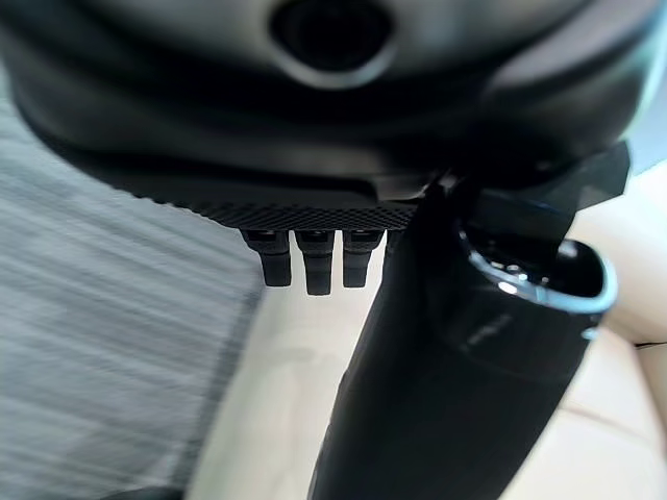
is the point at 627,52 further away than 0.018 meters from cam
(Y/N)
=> Y
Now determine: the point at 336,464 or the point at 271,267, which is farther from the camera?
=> the point at 271,267
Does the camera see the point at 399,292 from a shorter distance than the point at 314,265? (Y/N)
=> Y
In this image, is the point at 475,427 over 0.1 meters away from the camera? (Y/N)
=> N
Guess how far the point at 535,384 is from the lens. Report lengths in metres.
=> 0.060 meters
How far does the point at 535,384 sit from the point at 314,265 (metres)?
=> 0.102 meters
